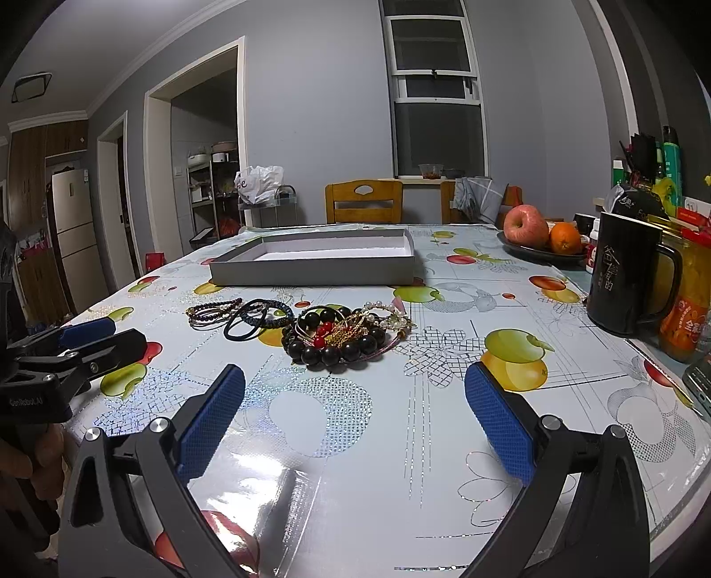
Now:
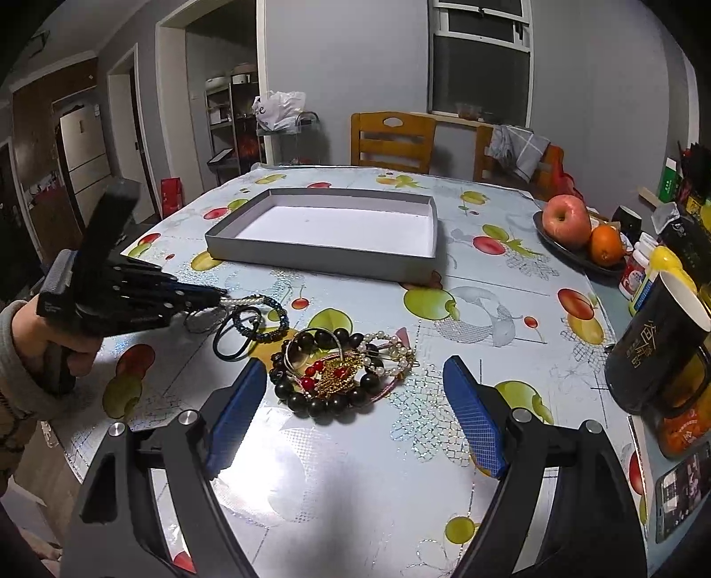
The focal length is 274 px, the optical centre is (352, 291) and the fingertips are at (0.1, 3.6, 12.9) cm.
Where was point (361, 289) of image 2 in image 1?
[354, 291]
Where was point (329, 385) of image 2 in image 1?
[340, 336]
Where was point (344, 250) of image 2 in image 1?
[335, 259]
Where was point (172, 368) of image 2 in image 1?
[180, 353]
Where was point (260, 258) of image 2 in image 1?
[260, 280]
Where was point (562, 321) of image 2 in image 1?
[537, 293]
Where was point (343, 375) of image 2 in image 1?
[351, 328]
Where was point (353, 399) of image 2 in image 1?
[364, 347]
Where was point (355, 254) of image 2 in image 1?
[345, 262]
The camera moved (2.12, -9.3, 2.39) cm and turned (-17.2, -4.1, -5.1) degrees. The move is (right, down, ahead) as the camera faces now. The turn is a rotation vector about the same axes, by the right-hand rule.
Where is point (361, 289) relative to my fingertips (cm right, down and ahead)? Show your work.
Match in image 1: (354, 291)
Lens distortion: small
With the camera's turn undone = (354, 291) rotated by (17.2, 4.1, 5.1) degrees = (378, 207)
Parallax in y = 207 − 289 = -82 px
Pixels from centre = 207 − 291 = -84 px
Depth = (focal length × move down − pixels from centre × move ahead) ÷ parallax = (274 × (-9.3) − (-84) × 2.39) ÷ (-82) = (-2548.2 − (-200.76)) ÷ (-82) = -2347.44 ÷ (-82) = 28.6 cm
Right of the camera = (x − centre x) × depth ÷ focal length = (361 − 352) × 28.6 ÷ 274 = 0.9 cm
Down from the camera = (y − centre y) × depth ÷ focal length = (289 − 291) × 28.6 ÷ 274 = -0.2 cm
Offset = (right, down, depth) − fingertips = (0.9, -0.2, 28.6) − (0.1, 3.6, 12.9) = (0.8, -3.8, 15.7) cm
If I closed now, would that point be between the fingertips? no
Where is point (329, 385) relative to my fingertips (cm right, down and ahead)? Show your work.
Match in image 1: (340, 336)
Lens distortion: small
With the camera's turn undone = (340, 336) rotated by (17.2, 4.1, 5.1) degrees = (359, 253)
Parallax in y = 253 − 385 = -132 px
Pixels from centre = 253 − 291 = -38 px
Depth = (focal length × move down − pixels from centre × move ahead) ÷ parallax = (274 × (-9.3) − (-38) × 2.39) ÷ (-132) = (-2548.2 − (-90.82)) ÷ (-132) = -2457.38 ÷ (-132) = 18.6 cm
Right of the camera ≈ -1.6 cm
Down from the camera ≈ 6.6 cm
Offset = (right, down, depth) − fingertips = (-1.6, 6.6, 18.6) − (0.1, 3.6, 12.9) = (-1.7, 3.0, 5.7) cm
If I closed now, would that point be between the fingertips? no
